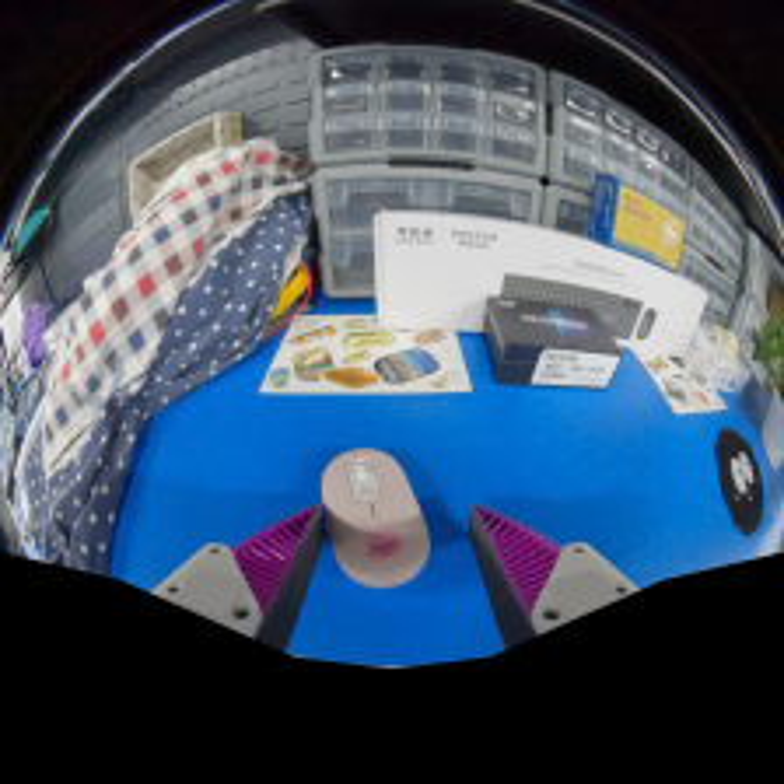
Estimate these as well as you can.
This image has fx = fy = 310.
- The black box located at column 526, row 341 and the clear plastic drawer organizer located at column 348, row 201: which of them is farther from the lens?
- The clear plastic drawer organizer.
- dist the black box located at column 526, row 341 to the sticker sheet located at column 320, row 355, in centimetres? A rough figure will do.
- About 22 centimetres.
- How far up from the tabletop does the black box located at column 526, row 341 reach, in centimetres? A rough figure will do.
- About 5 centimetres.
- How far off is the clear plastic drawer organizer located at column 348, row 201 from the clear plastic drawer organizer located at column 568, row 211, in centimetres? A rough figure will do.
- About 28 centimetres.
